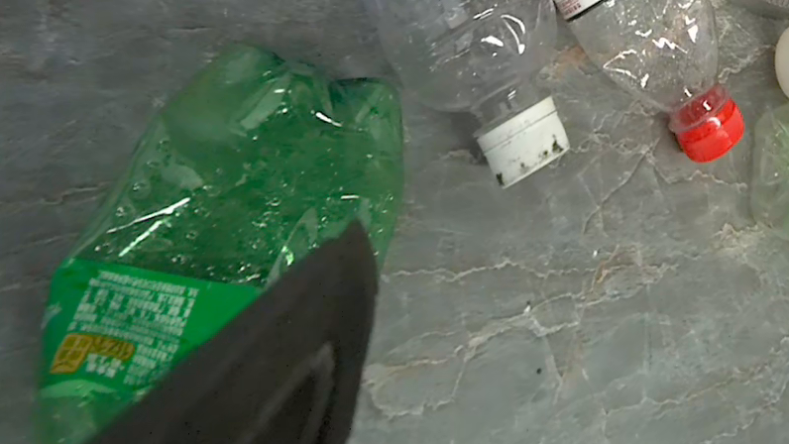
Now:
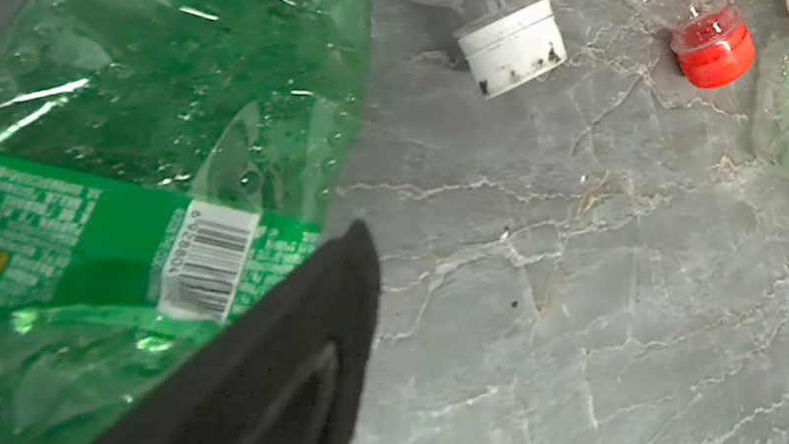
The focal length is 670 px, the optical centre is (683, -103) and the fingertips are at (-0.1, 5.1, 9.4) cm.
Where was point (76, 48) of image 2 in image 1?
[178, 175]
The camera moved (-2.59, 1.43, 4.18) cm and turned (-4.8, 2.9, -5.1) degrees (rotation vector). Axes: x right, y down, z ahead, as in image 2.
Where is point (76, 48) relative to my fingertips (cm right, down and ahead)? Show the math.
In image 1: (178, 175)
Lens distortion: small
Corrected for the turn = (178, 175) rotated by (4.8, -2.9, 5.1) degrees = (117, 74)
Shift in x = 117 - 76 = 41 px
Pixels from centre = 117 - 683 = -566 px
Depth = (focal length * move right - pixels from centre * move ahead) / shift = (670 * (-2.59) - (-566) * 4.18) / 41 = (-1735.3 - (-2365.88)) / 41 = 630.58 / 41 = 15.4 cm
Right of the camera ≈ -14.0 cm
Down from the camera ≈ 3.2 cm
Offset = (right, down, depth) - fingertips = (-14.0, 3.2, 15.4) - (-0.1, 5.1, 9.4) = (-13.9, -1.9, 6.0) cm
Would the fingertips close on that exact spot? no
